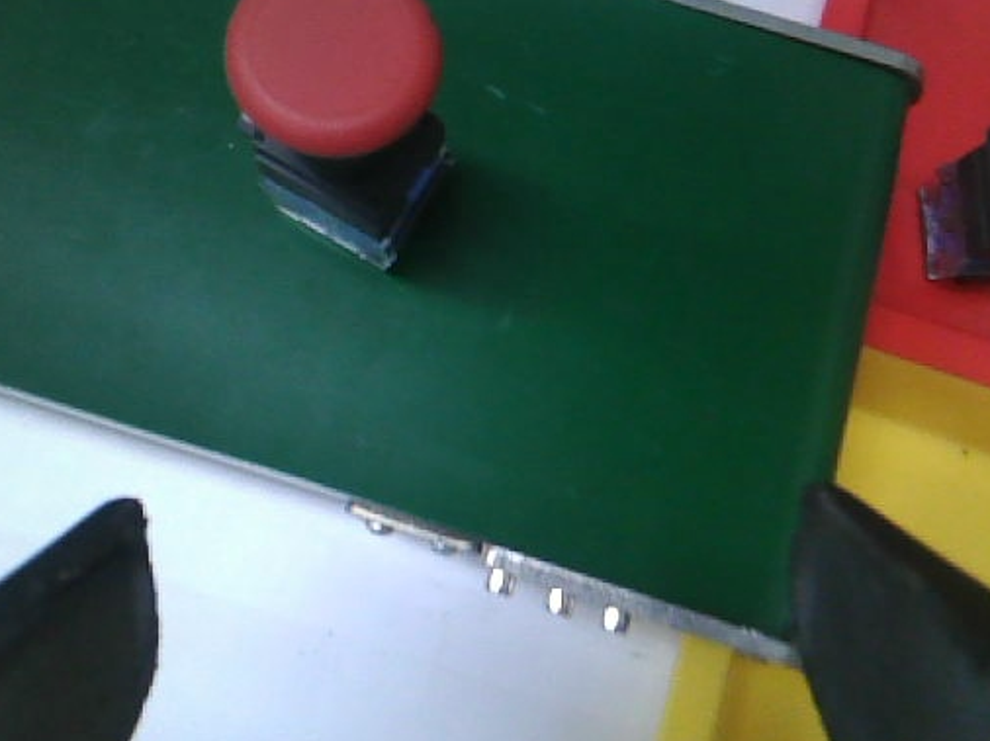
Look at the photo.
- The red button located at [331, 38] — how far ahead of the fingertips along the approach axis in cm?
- approx. 7.6 cm
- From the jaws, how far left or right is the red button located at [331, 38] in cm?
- left 2.8 cm
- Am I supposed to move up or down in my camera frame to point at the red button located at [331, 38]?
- up
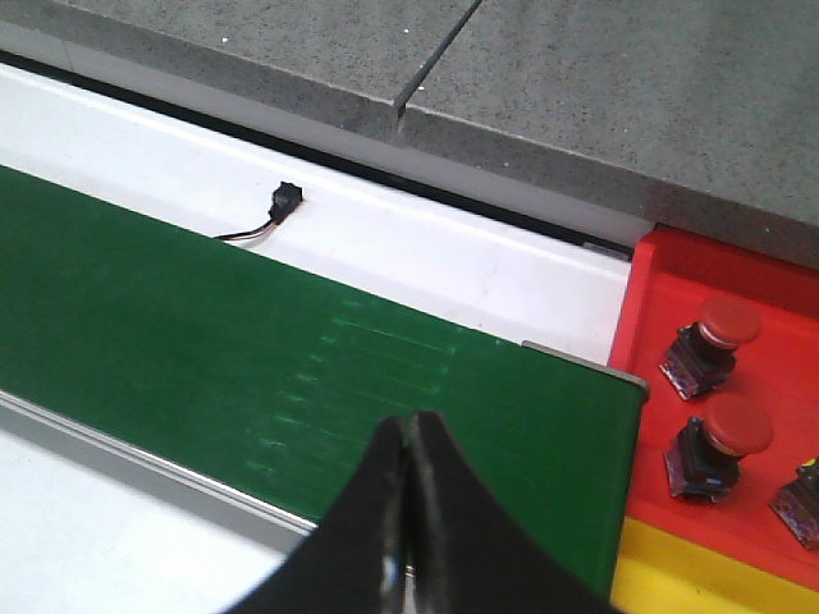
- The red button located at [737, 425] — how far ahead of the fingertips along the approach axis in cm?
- approx. 20.4 cm
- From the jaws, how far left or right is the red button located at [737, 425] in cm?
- right 17.8 cm
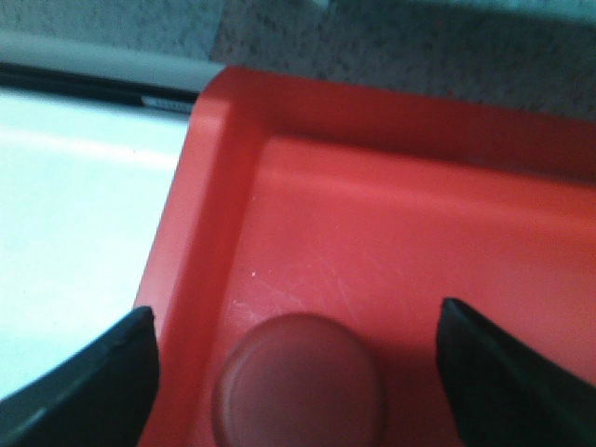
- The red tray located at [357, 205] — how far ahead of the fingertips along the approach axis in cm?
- approx. 8.3 cm
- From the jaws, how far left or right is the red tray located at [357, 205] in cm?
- right 2.2 cm
